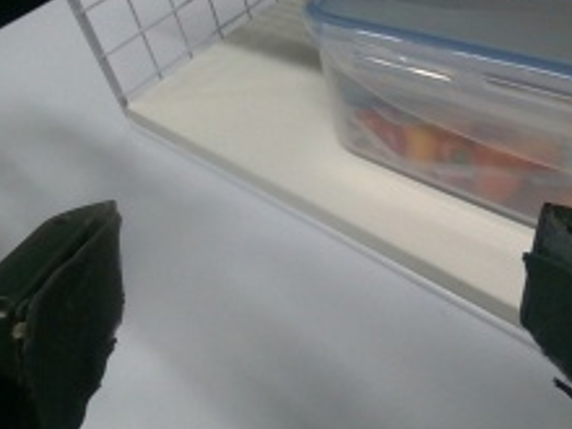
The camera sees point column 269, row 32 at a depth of 344 millimetres.
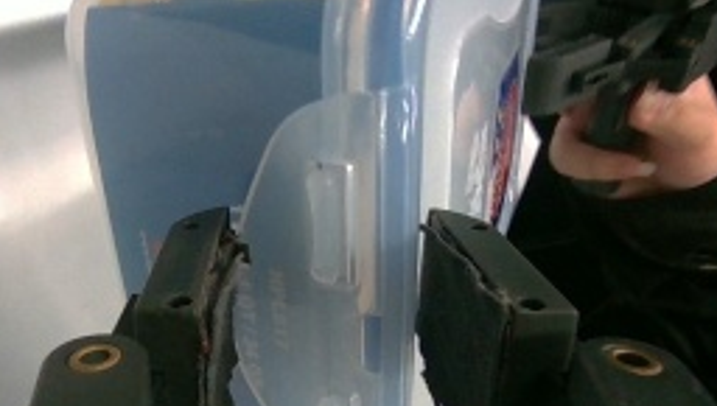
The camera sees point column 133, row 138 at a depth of 116 millimetres.
